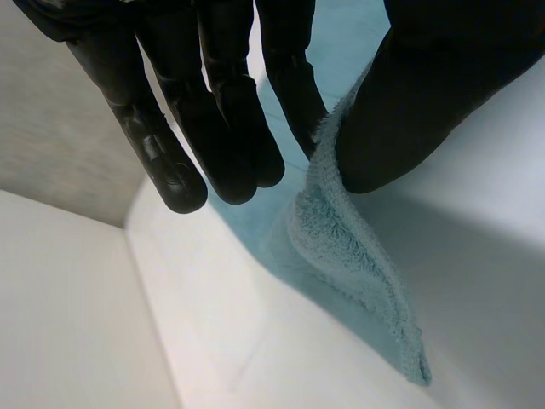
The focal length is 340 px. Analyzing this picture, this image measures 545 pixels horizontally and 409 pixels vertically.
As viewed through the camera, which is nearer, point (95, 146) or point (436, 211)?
point (436, 211)

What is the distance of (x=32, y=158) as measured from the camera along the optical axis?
2.016 feet

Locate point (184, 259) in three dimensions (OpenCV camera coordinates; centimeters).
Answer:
(-12.2, 7.1, 45.8)

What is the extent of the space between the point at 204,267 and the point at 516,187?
12.81 inches

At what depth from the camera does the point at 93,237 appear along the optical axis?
2.008 feet

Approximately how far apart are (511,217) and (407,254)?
0.06 meters

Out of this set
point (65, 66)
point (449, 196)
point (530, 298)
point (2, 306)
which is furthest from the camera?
point (65, 66)

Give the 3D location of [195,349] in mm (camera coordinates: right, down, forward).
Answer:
(-85, 155, 362)

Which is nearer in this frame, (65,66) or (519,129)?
(519,129)

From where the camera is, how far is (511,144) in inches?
7.78

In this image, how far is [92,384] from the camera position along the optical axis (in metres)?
0.33

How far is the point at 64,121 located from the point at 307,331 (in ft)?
1.99

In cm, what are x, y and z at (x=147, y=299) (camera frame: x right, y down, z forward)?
(-18.8, 13.8, 49.8)

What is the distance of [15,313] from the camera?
1.193 ft

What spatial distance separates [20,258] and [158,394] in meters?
0.28

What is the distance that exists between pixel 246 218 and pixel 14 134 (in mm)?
497

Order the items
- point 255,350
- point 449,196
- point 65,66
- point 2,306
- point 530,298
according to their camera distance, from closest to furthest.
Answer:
point 530,298
point 449,196
point 255,350
point 2,306
point 65,66

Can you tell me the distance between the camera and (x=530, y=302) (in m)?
0.17

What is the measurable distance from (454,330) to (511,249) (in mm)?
54

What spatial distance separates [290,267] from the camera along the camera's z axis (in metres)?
0.30

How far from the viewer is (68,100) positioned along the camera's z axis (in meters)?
0.61

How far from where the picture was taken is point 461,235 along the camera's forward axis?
20.1 cm

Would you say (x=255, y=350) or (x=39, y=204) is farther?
(x=39, y=204)
